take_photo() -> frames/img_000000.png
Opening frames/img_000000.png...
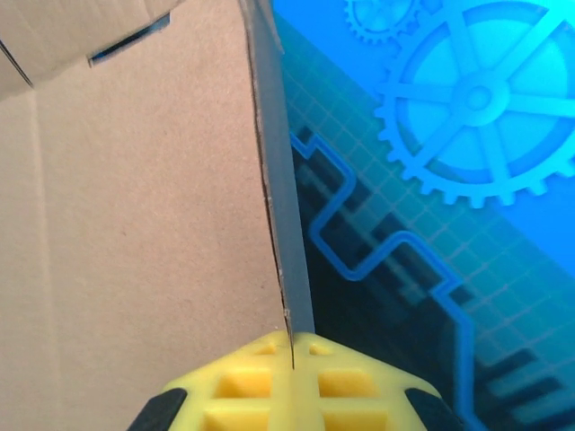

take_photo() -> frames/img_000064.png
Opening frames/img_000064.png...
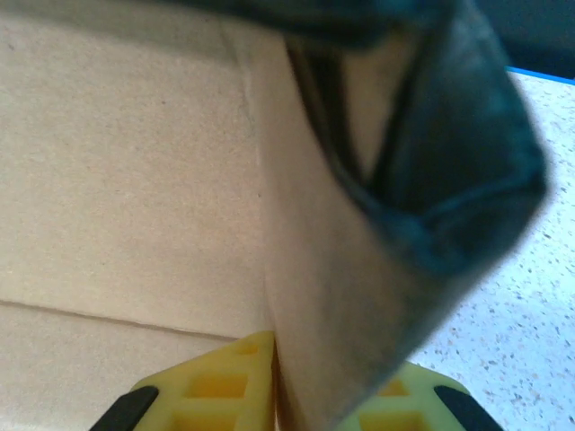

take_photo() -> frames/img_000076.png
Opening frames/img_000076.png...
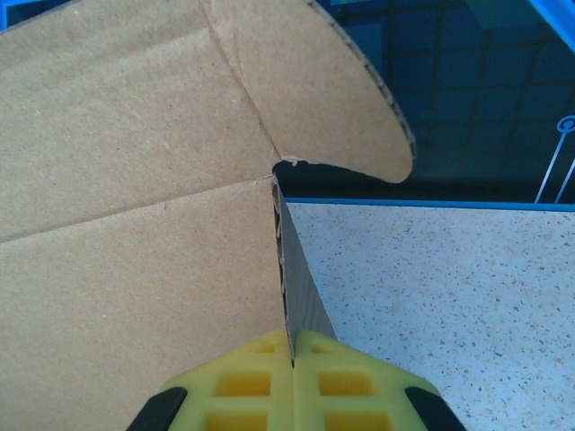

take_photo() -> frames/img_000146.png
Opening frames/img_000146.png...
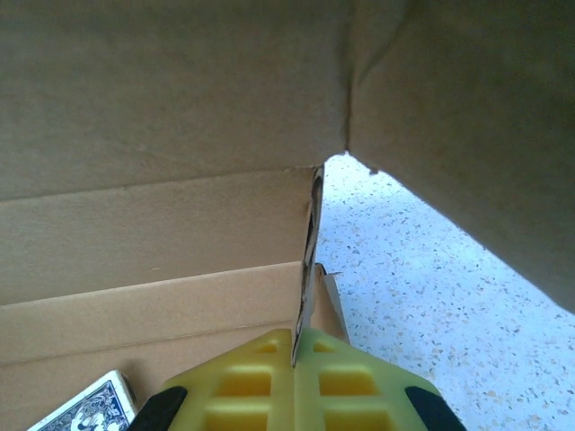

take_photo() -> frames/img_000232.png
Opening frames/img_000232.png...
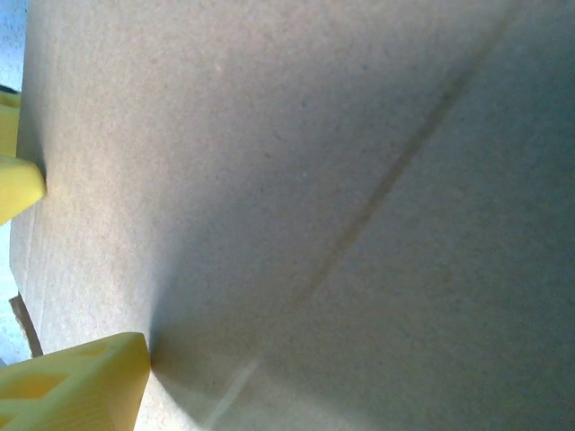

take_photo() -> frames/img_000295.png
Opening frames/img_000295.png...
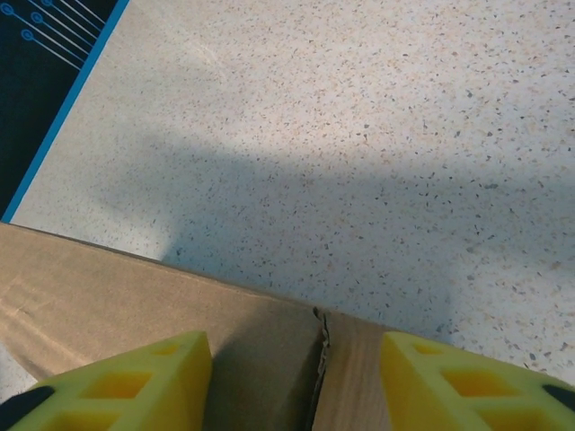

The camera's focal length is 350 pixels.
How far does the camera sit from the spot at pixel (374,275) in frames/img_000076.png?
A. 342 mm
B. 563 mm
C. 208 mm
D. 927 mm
A. 342 mm
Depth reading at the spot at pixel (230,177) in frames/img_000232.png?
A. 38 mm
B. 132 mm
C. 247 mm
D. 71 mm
D. 71 mm
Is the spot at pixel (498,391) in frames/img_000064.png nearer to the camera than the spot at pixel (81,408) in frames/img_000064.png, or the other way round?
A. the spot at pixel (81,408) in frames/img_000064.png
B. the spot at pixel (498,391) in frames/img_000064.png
A. the spot at pixel (81,408) in frames/img_000064.png
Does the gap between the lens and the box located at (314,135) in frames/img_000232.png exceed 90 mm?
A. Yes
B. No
B. No
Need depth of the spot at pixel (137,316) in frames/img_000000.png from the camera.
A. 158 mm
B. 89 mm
A. 158 mm
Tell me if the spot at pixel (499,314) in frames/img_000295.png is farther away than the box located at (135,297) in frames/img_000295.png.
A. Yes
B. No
A. Yes
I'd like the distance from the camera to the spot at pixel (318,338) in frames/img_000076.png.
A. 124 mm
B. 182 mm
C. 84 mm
C. 84 mm
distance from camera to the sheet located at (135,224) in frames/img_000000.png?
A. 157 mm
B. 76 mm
A. 157 mm
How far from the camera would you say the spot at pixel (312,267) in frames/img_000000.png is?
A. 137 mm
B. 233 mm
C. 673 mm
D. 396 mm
C. 673 mm
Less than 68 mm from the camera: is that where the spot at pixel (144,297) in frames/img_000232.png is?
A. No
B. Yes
A. No
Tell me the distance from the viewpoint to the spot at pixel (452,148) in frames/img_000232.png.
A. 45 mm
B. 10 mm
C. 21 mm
A. 45 mm
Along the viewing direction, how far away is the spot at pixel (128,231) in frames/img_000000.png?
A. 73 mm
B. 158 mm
B. 158 mm
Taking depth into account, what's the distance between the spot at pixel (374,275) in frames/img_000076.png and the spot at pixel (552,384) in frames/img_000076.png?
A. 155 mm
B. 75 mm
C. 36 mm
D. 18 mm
A. 155 mm
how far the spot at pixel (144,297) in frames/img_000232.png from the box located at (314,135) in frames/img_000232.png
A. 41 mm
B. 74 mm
B. 74 mm
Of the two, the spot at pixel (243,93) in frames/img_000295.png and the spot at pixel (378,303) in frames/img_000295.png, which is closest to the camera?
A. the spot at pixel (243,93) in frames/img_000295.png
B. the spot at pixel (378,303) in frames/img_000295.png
B. the spot at pixel (378,303) in frames/img_000295.png
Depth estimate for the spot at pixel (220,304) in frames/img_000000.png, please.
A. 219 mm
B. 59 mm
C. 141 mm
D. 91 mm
C. 141 mm
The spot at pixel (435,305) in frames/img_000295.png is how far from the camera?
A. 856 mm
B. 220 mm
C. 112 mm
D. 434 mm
B. 220 mm
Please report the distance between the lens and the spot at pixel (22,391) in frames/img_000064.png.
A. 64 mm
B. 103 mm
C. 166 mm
C. 166 mm
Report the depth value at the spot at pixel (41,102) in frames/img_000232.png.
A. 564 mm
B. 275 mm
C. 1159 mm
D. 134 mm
D. 134 mm
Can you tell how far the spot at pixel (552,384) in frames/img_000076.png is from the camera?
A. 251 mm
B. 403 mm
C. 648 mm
A. 251 mm
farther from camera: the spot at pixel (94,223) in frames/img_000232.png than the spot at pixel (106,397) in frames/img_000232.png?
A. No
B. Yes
B. Yes
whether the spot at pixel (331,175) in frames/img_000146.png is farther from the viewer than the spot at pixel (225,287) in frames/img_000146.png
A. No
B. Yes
B. Yes
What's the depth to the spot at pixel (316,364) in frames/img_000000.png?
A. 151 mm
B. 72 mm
B. 72 mm
